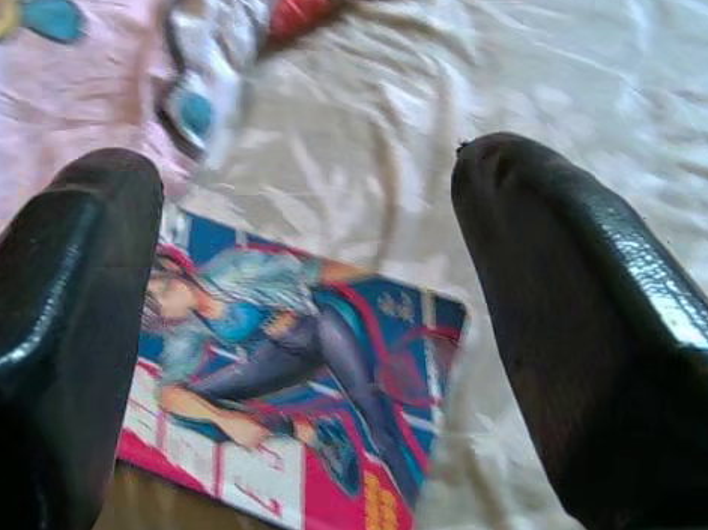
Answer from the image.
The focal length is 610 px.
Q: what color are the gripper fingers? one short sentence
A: The gripper fingers are black.
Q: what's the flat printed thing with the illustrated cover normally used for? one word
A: Reading
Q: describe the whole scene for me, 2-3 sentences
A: Two gripper fingers reach in from the left and right over a pale, wrinkled cloth. Between them, toward the lower left, lies a colorful printed item showing an illustrated woman in a crouching pose. Pink fabric with some colored patterns is visible at the upper left.
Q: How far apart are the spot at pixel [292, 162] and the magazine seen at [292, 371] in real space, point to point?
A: Roughly 15.5 cm.
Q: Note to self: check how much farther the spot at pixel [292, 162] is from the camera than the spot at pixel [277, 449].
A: Around 10.0 cm, I think.
